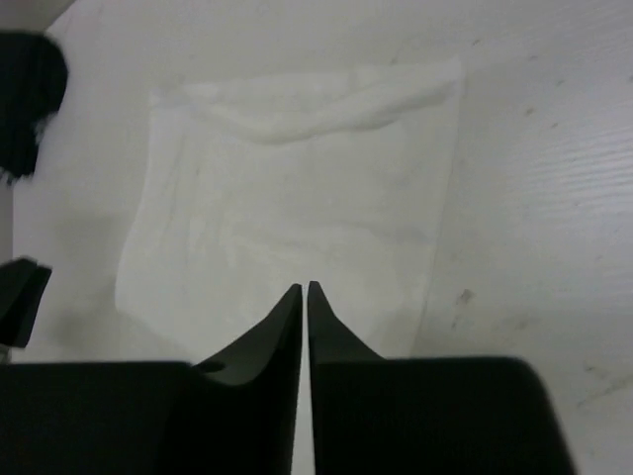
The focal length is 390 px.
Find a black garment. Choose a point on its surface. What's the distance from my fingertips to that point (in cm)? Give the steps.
Where the fingertips would meet: at (305, 291), depth ≈ 14.9 cm
Black garment: at (34, 71), depth ≈ 53.7 cm
Ahead = object depth - fingertip depth = 53.7 - 14.9 = 38.8 cm
Right of the fingertips ≈ -39.2 cm
Down from the fingertips ≈ -25.6 cm
Total distance = sqrt(ahead^2 + right^2 + down^2) = sqrt(38.8^2 + (-39.2)^2 + (-25.6)^2) = 60.8 cm
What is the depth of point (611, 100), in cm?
19.0
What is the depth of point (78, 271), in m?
0.50
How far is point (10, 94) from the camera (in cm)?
54.9
